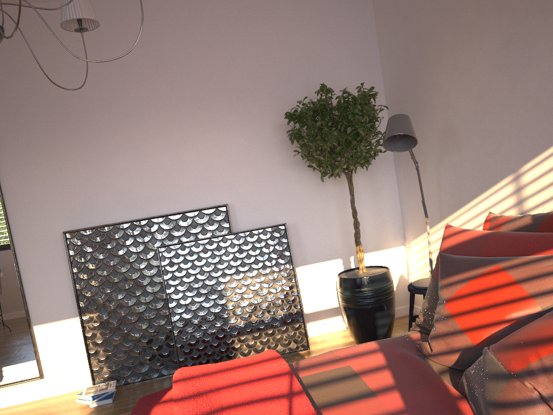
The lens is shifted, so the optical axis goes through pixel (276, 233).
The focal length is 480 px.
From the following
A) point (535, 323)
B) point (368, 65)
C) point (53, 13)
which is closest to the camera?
point (535, 323)

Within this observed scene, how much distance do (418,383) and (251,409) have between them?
63cm

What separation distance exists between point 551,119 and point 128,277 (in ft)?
9.68

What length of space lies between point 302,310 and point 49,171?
2206mm

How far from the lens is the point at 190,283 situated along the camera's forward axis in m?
3.66

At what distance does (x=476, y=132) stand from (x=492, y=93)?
0.90ft

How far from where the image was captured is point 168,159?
3762 mm

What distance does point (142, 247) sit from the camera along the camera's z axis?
3.68 meters

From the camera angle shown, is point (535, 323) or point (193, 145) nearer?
point (535, 323)

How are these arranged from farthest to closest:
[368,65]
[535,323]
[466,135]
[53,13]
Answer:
[368,65], [53,13], [466,135], [535,323]

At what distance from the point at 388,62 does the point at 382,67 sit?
0.12 m

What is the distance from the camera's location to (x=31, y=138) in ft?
11.7

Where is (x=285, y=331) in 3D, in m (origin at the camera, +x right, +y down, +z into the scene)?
(0.07, 0.77, 3.78)

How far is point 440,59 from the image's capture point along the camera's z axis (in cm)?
320

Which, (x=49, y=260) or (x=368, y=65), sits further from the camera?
(x=368, y=65)

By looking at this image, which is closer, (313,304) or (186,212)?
(186,212)

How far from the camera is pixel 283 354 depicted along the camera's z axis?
3753 mm

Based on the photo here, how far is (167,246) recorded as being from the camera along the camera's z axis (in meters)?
3.65

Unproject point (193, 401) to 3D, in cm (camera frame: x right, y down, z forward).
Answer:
(-29, 59, 167)

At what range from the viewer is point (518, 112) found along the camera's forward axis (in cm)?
260

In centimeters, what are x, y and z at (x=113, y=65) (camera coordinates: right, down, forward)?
(-124, -128, 364)

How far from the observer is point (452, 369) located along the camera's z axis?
191 cm

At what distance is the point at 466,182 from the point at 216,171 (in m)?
1.88
